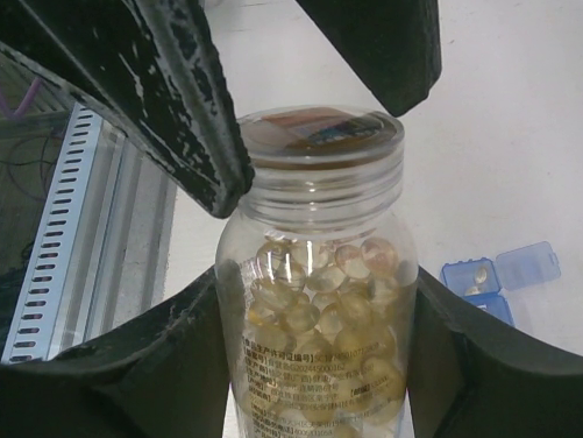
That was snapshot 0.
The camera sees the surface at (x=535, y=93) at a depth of 411 millimeters.
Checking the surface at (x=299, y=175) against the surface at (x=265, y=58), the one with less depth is the surface at (x=299, y=175).
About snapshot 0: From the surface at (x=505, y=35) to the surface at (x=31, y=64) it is 484 millimeters.
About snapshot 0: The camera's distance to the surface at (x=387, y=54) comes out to 108 millimeters.
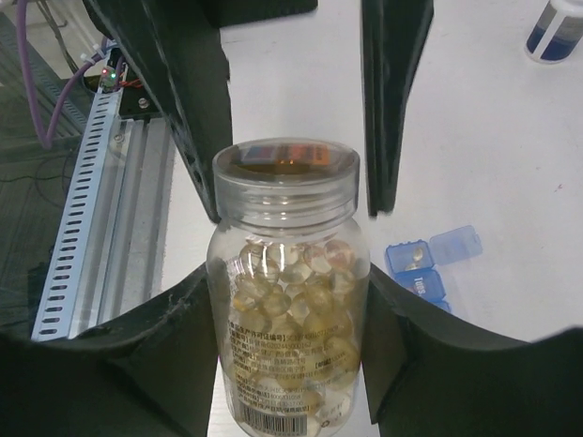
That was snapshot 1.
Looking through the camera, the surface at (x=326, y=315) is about 99 millimeters away.
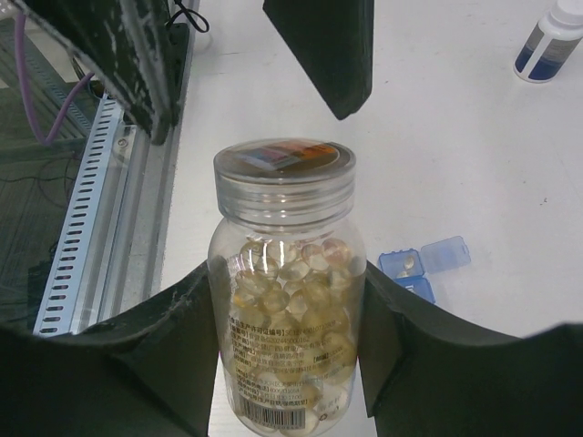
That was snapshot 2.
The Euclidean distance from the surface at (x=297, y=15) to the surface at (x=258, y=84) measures 366 millimeters.
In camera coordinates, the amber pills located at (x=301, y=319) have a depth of 97 millimeters.
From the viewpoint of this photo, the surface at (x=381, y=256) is 339 millimeters away.
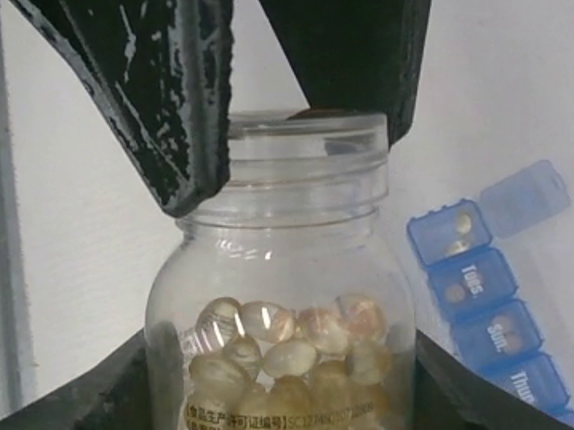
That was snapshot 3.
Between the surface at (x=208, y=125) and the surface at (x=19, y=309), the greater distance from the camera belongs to the surface at (x=19, y=309).
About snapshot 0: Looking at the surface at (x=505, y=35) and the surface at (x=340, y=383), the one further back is the surface at (x=505, y=35).
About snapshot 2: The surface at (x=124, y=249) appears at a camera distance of 388 millimeters.
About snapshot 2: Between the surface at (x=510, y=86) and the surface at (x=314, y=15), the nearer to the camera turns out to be the surface at (x=314, y=15).
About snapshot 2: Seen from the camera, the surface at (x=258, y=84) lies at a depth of 485 millimeters.
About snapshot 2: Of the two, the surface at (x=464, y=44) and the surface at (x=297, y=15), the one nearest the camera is the surface at (x=297, y=15).
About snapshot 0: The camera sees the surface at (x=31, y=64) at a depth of 81 millimeters.
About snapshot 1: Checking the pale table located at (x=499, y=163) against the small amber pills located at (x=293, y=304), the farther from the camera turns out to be the pale table.
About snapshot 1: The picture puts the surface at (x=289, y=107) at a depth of 450 millimeters.
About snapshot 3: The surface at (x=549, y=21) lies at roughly 380 millimeters from the camera.
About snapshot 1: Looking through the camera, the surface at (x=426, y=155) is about 399 millimeters away.
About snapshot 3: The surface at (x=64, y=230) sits 374 millimeters from the camera.
